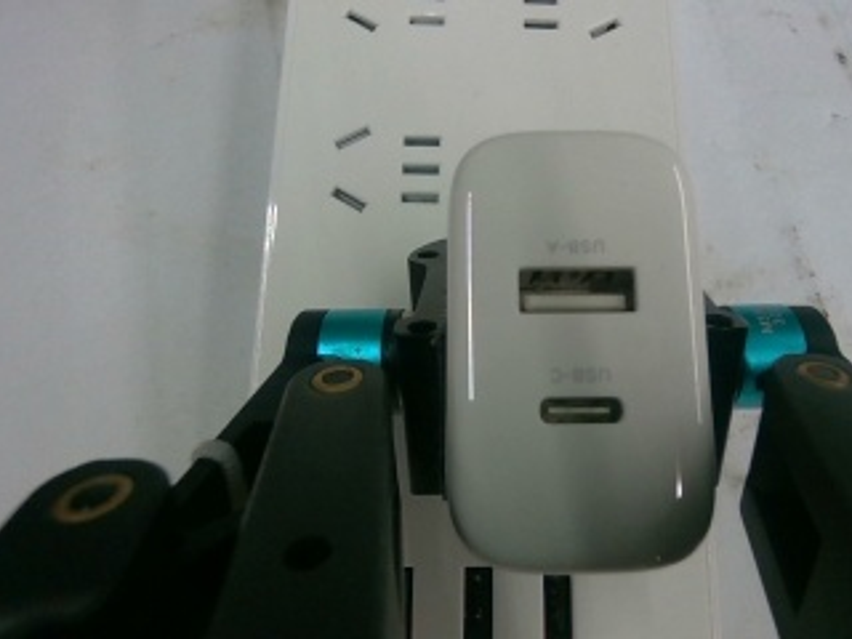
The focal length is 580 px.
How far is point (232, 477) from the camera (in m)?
0.066
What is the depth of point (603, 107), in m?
0.124
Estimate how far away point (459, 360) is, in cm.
6.2
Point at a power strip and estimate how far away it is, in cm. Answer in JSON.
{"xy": [469, 91], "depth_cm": 12.4}
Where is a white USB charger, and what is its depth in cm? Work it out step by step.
Location: (579, 352)
Edges: (445, 352), (706, 352)
Apparent size = 706 - 445 = 261 px
Physical size: about 2.9 cm
Depth = focal length * physical size / apparent size = 580 * 2.9 / 261 = 6.4 cm
